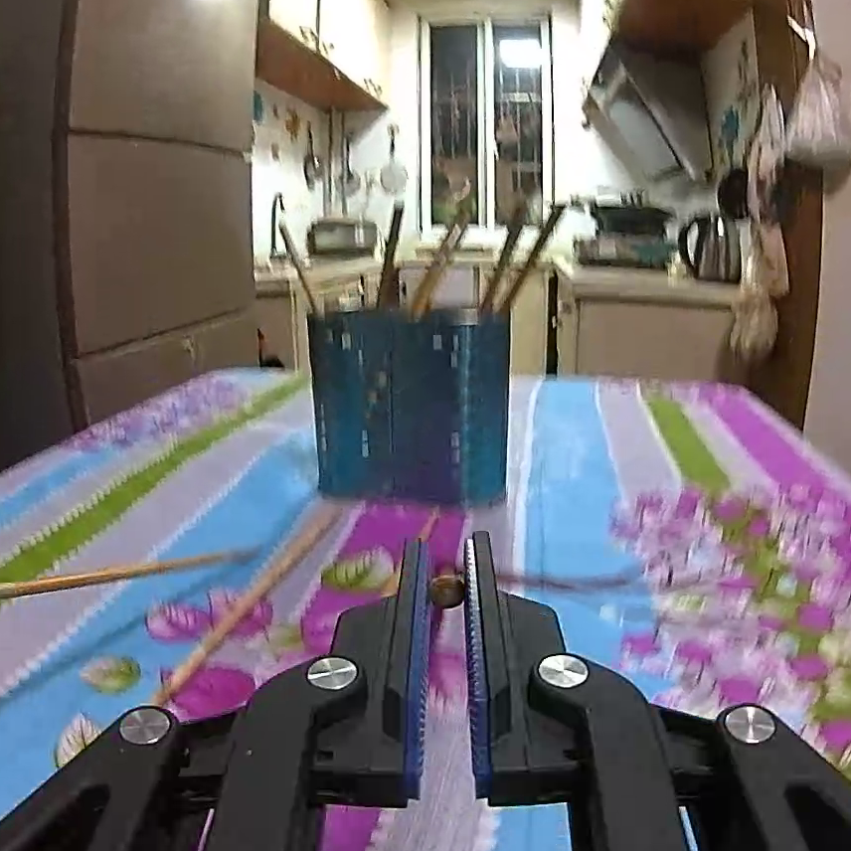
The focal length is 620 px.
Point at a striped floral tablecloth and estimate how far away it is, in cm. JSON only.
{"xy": [793, 561], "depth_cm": 33.3}
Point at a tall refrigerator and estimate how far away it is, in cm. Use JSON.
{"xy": [126, 113], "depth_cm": 83.6}
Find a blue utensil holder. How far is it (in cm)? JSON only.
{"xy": [409, 407], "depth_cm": 42.6}
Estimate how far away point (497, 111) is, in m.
3.36
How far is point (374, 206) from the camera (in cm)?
346.1
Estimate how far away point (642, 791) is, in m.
0.05
